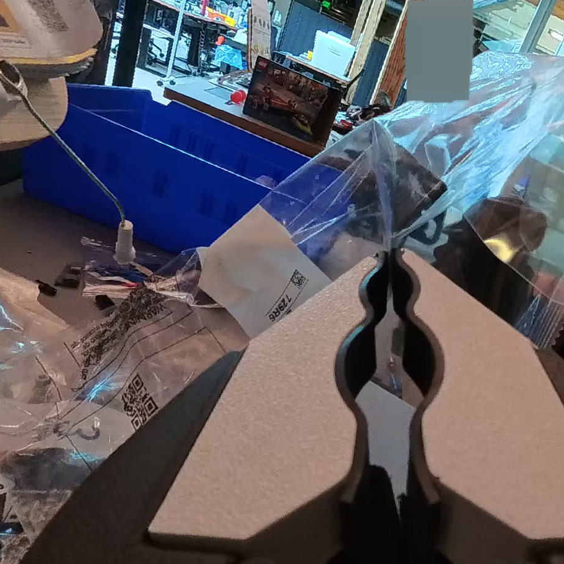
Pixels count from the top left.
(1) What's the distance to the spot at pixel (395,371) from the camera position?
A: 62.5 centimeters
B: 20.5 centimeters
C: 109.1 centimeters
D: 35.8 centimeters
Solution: B
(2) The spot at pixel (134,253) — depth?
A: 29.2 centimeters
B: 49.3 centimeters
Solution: B
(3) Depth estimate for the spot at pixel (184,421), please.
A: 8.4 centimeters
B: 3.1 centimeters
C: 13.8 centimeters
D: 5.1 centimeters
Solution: A
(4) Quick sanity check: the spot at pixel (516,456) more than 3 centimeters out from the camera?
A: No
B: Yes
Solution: B
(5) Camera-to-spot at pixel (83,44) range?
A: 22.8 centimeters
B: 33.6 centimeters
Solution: A
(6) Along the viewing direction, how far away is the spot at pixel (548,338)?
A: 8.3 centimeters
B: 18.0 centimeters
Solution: B
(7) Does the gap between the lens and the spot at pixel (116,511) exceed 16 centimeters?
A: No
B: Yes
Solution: A
